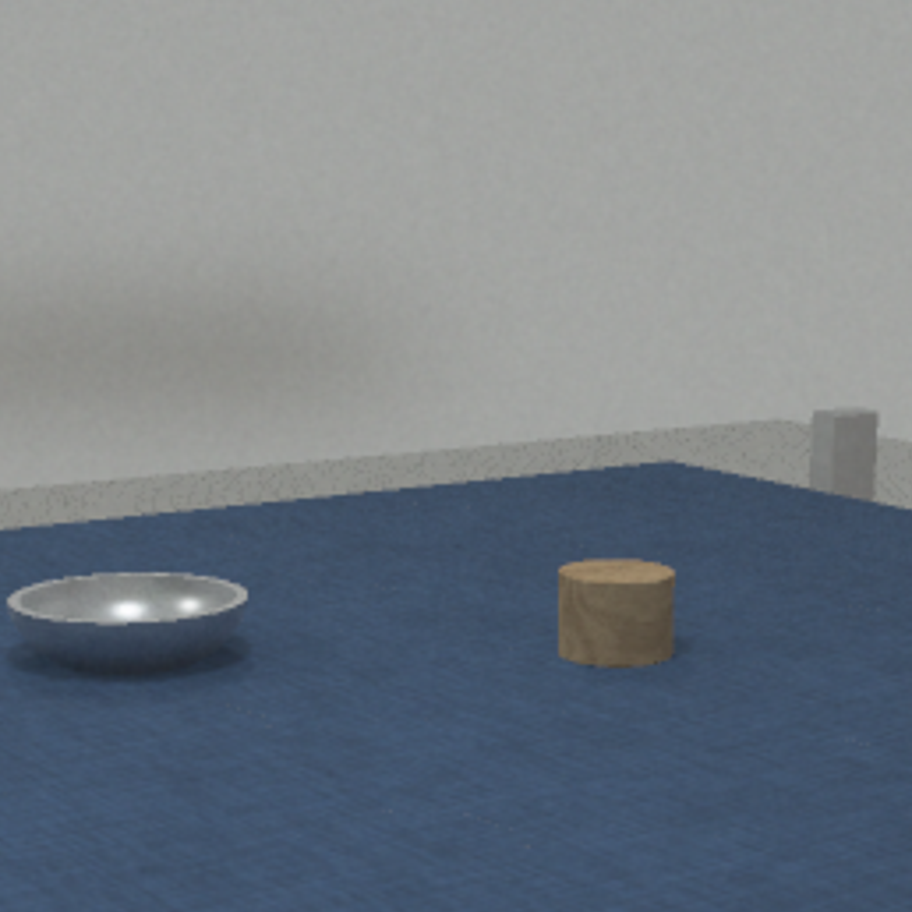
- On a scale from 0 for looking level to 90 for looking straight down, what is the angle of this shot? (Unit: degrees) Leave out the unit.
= 9
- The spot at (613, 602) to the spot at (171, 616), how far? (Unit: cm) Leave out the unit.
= 19.1
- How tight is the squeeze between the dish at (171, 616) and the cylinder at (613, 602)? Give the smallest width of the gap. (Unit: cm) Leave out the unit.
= 12.7
